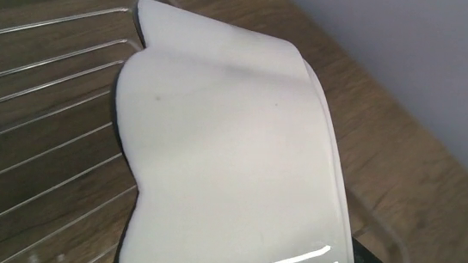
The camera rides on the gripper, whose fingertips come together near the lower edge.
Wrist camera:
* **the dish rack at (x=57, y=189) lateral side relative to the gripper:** Left.
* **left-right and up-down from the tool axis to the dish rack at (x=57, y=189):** 15.9 cm to the left, then 7.9 cm down.
